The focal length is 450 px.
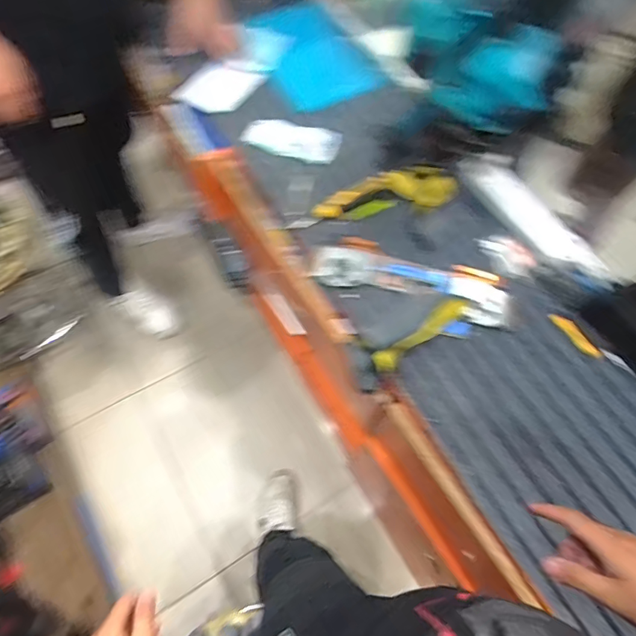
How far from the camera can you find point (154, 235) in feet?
5.060

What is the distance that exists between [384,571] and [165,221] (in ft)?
4.334

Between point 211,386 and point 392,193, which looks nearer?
point 392,193

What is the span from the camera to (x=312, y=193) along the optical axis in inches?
35.97

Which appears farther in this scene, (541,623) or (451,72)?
(451,72)

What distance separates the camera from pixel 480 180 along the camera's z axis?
0.881 m

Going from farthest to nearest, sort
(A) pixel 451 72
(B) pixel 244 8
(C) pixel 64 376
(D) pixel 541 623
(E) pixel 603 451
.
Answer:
(C) pixel 64 376, (B) pixel 244 8, (A) pixel 451 72, (E) pixel 603 451, (D) pixel 541 623

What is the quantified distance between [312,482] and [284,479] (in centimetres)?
9.4

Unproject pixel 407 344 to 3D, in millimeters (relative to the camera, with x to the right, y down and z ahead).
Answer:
(146, 43, 736)

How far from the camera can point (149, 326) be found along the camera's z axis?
158.6 cm

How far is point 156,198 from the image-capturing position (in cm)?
165.6

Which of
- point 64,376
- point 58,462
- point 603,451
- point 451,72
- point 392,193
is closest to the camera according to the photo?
point 603,451

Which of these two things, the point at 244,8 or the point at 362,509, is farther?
the point at 362,509

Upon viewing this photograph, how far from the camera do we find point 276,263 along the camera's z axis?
2.713 ft

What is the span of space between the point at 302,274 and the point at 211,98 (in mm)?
515

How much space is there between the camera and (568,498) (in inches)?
26.09

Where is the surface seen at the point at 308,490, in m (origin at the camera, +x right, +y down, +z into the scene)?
(-0.031, 0.539, 1.405)

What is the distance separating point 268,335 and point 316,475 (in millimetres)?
511

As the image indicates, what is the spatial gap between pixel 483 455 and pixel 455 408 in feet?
0.260

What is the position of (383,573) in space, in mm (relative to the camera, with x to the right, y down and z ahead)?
(193, 749, 1319)

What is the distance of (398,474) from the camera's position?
2.855ft

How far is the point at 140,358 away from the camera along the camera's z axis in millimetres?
1578

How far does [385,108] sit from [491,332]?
522 mm
